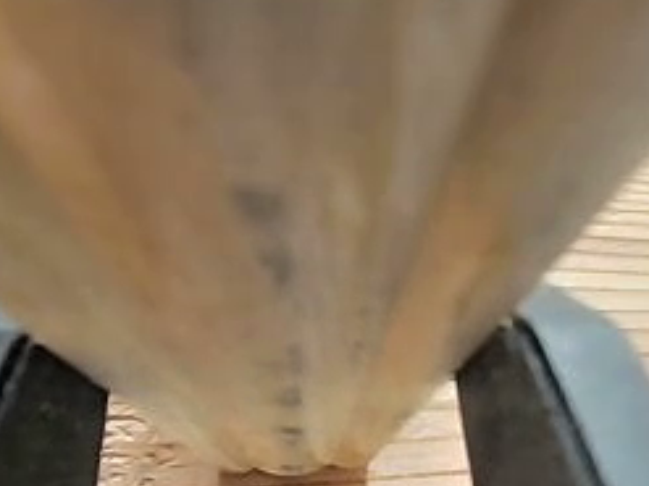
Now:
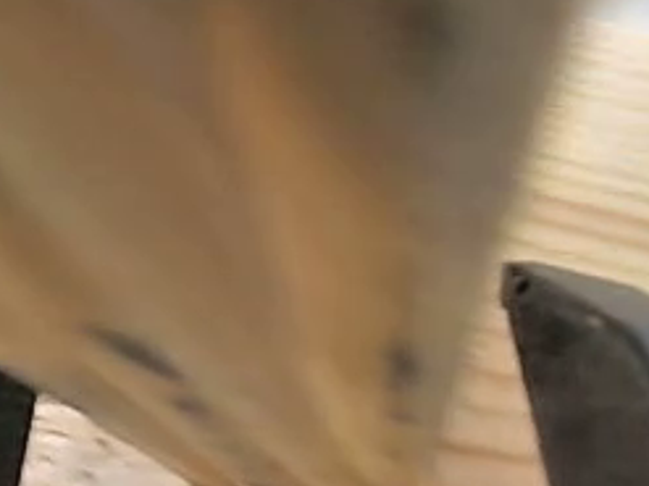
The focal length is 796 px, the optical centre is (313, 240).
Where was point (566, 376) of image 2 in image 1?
on the gripper
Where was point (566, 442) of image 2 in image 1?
on the gripper
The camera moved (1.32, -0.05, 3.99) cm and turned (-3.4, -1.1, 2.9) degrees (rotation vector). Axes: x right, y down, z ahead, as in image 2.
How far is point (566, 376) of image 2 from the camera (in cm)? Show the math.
Match in image 1: it moves with the camera, so can't triangulate
Estimated depth ≈ 8.2 cm
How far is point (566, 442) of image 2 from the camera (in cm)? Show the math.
Match in image 1: it moves with the camera, so can't triangulate
Estimated depth ≈ 8.2 cm
